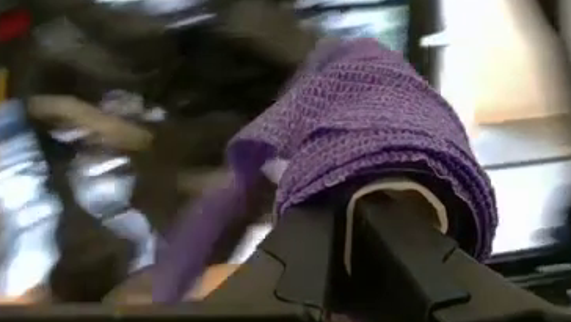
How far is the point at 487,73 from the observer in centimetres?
302.3

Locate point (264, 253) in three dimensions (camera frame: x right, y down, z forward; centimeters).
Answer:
(-0.3, 1.3, 7.5)

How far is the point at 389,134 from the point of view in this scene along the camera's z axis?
10.1cm

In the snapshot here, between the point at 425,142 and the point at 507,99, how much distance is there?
128.91 inches

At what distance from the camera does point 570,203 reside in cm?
62.9

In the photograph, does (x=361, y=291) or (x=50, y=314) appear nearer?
(x=50, y=314)

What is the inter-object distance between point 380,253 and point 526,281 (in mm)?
639

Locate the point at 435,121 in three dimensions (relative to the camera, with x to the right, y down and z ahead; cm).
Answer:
(3.2, -0.8, 10.8)

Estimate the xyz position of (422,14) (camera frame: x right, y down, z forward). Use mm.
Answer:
(132, -141, 481)

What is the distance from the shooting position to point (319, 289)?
2.57 inches

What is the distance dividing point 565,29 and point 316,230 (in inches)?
23.57

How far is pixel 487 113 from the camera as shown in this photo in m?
3.113

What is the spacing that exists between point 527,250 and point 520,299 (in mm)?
695

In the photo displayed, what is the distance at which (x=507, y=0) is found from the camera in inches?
112.58

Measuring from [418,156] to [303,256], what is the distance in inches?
1.40

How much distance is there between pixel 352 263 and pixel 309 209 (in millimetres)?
13

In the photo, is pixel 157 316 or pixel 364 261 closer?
pixel 157 316

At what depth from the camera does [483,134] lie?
10.112ft

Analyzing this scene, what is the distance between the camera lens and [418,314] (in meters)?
0.063

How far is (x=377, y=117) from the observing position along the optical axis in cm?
10.7
